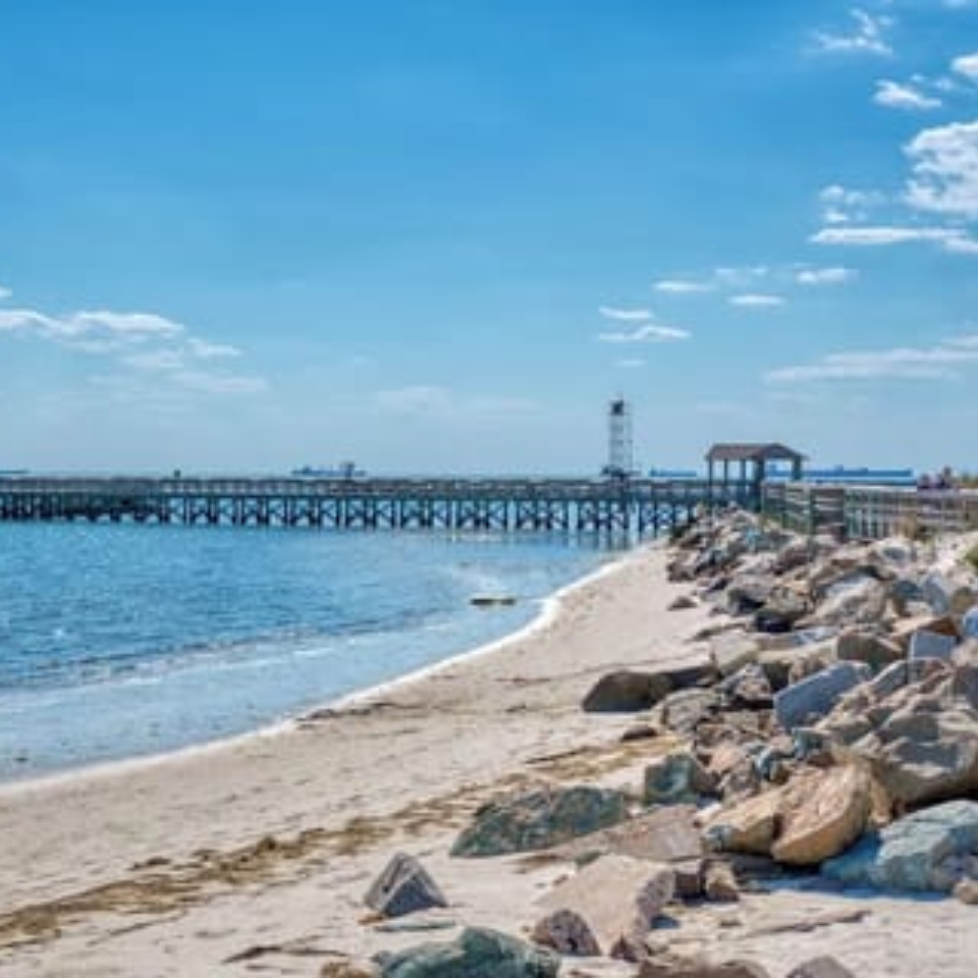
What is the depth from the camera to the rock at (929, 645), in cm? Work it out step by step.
Edge pixels: (908, 643), (957, 645)
Physical span across the line of sight ≈ 34.1 cm
Apparent span = √((957 − 908)² + (645 − 643)²) = 49 px
Focal length ≈ 1520 px
Distance = focal length × physical span ÷ apparent span = 1520 × 34.1 ÷ 49 = 1057.8 cm
